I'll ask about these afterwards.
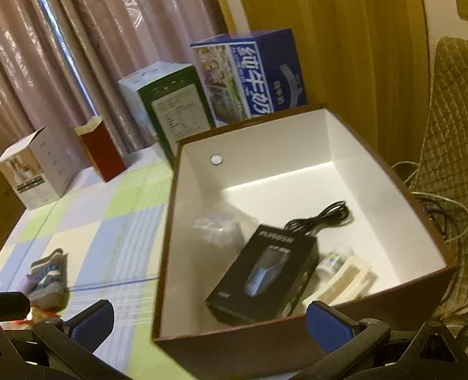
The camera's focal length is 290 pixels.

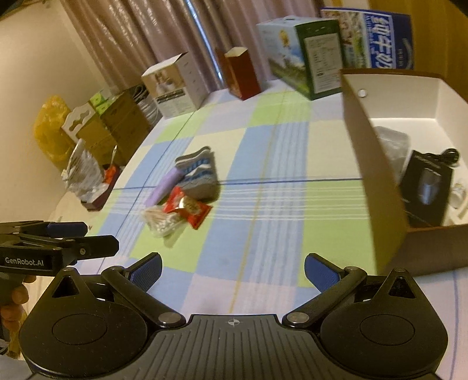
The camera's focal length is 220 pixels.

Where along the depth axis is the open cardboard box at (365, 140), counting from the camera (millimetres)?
around 241 mm
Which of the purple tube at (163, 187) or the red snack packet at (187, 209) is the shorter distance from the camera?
the red snack packet
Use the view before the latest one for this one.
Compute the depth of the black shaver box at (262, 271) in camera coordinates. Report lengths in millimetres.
around 310 mm
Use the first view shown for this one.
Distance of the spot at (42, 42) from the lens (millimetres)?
around 1184 mm
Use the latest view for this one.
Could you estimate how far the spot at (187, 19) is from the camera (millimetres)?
around 1028 mm
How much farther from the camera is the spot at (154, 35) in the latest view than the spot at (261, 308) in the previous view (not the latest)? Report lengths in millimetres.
866 mm
